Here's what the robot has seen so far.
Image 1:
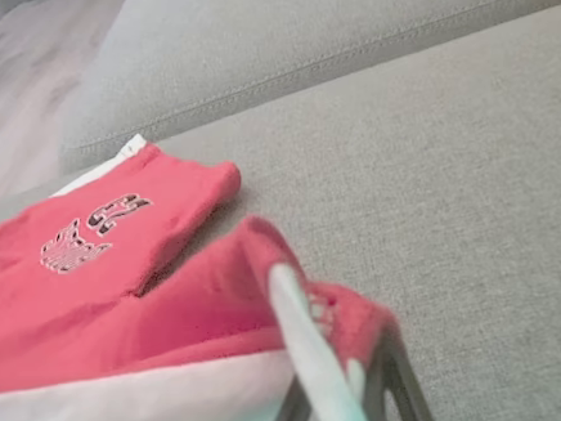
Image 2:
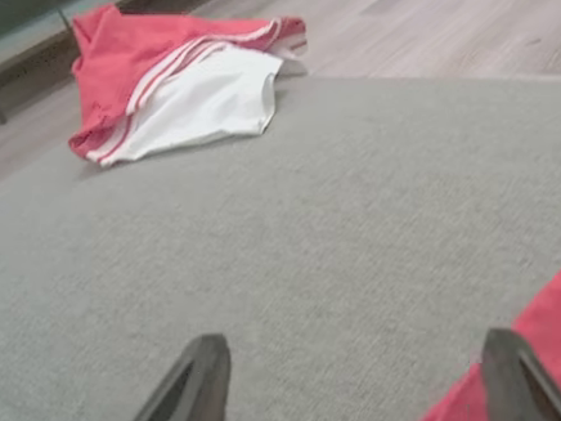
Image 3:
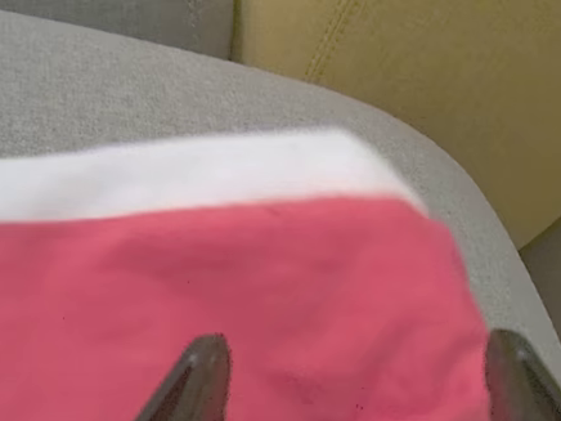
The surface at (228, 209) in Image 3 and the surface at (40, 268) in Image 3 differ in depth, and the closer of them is the surface at (40, 268) in Image 3.
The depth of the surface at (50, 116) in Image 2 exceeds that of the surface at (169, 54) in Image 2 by 135 centimetres.
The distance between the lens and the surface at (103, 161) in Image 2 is 47 centimetres.
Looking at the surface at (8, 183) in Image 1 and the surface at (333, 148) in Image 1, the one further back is the surface at (8, 183) in Image 1.
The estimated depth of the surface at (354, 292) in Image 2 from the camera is 26 centimetres.
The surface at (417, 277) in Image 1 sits 24 centimetres from the camera.
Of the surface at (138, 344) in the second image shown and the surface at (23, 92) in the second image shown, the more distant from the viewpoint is the surface at (23, 92) in the second image shown.
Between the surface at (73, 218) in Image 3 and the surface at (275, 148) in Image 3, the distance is 8 centimetres.
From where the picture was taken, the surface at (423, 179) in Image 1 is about 29 centimetres away.
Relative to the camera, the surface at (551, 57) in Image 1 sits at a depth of 36 centimetres.
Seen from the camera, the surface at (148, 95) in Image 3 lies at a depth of 25 centimetres.
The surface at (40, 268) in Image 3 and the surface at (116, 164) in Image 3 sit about 5 centimetres from each other.
